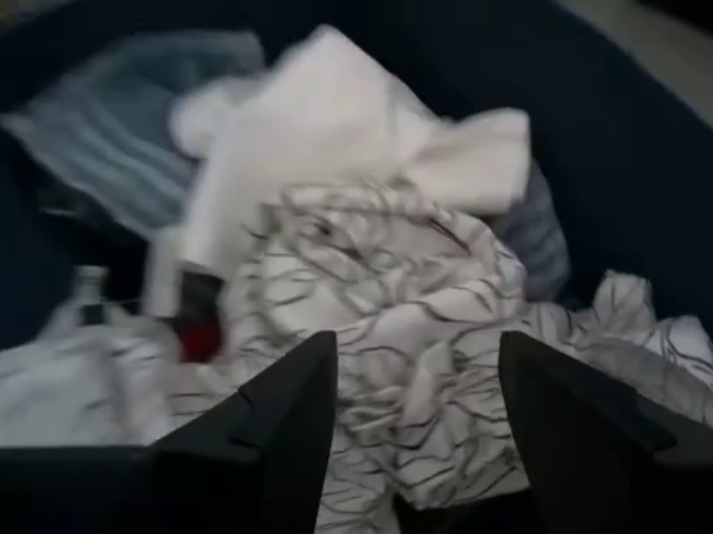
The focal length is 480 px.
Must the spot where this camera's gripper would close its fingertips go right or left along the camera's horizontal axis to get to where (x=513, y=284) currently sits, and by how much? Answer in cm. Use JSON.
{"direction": "right", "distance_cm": 5.1}

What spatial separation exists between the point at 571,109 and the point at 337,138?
0.408 ft

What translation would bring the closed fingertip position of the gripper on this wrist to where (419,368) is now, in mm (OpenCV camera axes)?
(11, 20, 76)

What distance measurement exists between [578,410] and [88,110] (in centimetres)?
30.2

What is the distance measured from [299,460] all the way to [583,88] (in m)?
0.240

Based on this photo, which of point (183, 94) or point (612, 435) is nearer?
point (612, 435)

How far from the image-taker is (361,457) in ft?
0.599

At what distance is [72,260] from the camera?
0.895 ft

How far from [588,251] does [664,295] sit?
4.8 cm

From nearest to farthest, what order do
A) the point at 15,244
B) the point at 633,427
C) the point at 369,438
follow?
the point at 633,427, the point at 369,438, the point at 15,244

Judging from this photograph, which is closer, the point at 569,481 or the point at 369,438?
the point at 569,481

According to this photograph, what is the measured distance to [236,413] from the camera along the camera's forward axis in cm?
6.8

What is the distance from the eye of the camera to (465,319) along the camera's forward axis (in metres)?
0.188

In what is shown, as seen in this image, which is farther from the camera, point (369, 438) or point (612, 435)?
point (369, 438)

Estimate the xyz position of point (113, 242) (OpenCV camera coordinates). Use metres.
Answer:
(-0.151, -0.015, 0.303)

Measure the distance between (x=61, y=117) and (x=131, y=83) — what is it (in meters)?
0.044

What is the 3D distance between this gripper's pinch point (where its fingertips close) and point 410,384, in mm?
80

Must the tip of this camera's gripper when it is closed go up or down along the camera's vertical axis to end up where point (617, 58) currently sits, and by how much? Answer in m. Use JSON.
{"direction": "up", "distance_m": 0.115}

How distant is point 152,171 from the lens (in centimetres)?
27.5

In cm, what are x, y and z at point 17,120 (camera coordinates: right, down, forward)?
(-18.8, -8.1, 27.1)

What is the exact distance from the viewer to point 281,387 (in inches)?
2.99

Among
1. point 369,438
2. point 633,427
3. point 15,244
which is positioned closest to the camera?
point 633,427

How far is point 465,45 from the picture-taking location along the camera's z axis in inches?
11.25

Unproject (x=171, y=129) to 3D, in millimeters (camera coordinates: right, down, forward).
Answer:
(-110, -82, 289)

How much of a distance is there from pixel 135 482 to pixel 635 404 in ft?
0.219

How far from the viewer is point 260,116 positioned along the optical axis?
26.2 cm

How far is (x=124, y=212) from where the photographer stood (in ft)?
0.881
